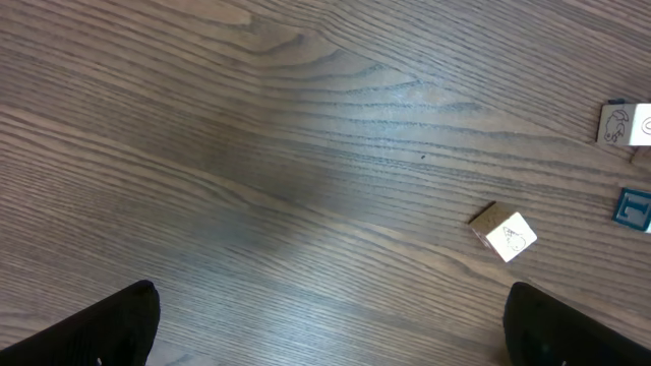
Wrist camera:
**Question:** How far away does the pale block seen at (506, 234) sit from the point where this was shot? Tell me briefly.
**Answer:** Its depth is about 249 millimetres.

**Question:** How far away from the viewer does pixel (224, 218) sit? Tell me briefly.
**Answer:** It's about 266 millimetres away.

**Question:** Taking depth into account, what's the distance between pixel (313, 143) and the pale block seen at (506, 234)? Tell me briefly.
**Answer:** About 162 millimetres.

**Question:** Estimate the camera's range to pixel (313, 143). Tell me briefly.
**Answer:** 259 millimetres or so.

